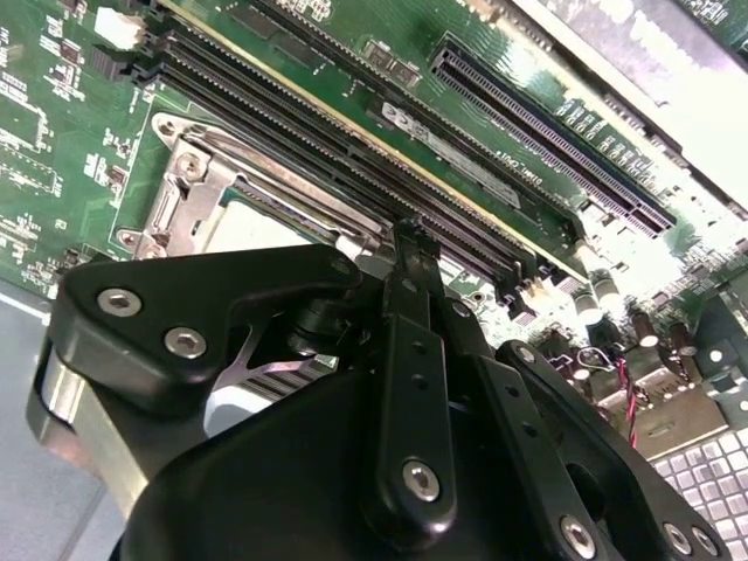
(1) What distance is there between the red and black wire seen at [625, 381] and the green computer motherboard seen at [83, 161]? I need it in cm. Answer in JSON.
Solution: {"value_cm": 21.1}
